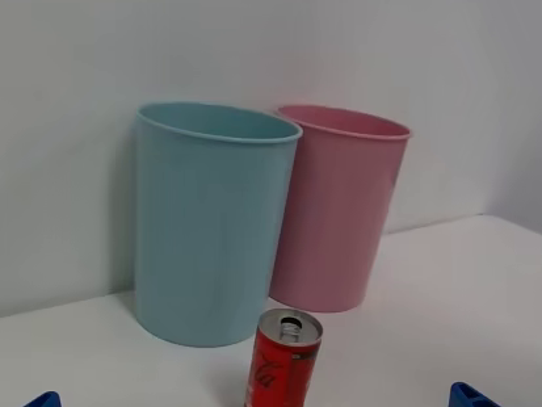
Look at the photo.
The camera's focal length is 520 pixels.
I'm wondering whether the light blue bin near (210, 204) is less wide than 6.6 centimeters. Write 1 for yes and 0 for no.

0

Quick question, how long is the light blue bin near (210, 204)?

26.4 centimeters

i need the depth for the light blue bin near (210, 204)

47.1 centimeters

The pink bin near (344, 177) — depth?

55.9 centimeters

